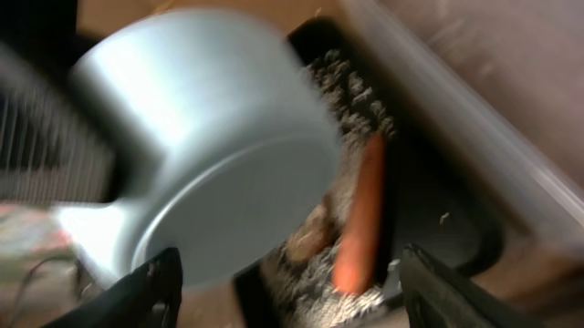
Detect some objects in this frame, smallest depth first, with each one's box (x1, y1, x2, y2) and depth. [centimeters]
white cup: [57, 10, 340, 287]; 7.9 cm
clear plastic container: [343, 0, 584, 257]; 20.2 cm
orange carrot: [332, 133, 384, 295]; 21.0 cm
black tray: [235, 18, 504, 327]; 22.6 cm

